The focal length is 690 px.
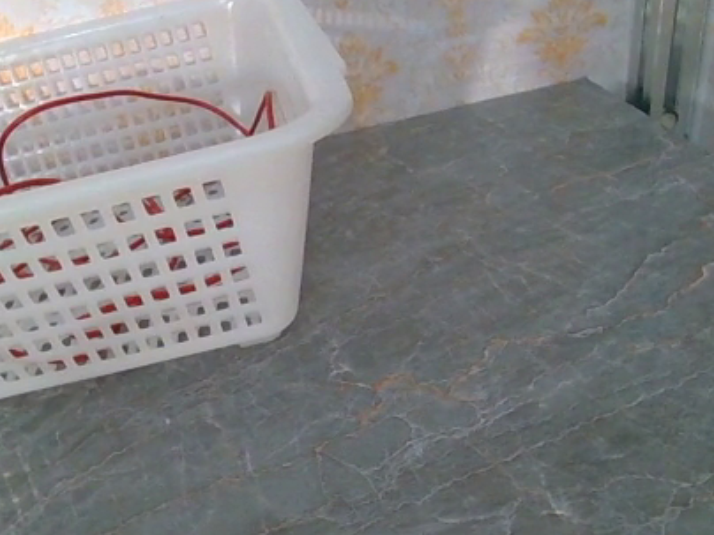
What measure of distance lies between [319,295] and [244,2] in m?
0.202

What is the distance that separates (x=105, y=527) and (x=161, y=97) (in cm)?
29.0

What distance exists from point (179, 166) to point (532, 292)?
0.168 m

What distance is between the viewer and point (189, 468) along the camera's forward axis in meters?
0.246

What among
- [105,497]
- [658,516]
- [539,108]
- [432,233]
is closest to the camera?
[658,516]

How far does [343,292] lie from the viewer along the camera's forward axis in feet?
1.077

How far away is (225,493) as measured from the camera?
0.771 ft

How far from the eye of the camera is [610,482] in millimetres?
221

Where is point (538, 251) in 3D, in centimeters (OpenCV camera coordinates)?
(8.4, -0.7, 33.5)

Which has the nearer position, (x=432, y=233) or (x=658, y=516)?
(x=658, y=516)

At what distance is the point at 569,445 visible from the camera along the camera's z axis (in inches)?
9.28

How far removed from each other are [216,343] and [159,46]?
22.7cm

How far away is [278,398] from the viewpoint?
0.273m

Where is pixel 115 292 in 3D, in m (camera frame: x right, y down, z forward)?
(-0.090, 0.009, 0.250)

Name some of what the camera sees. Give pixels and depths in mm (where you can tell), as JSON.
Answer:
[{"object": "basket", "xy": [36, 293], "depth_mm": 244}, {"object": "red cables", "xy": [115, 94]}]

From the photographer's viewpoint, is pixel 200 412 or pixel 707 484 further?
pixel 200 412

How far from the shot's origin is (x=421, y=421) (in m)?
0.253

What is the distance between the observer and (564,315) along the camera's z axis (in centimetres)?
29.4
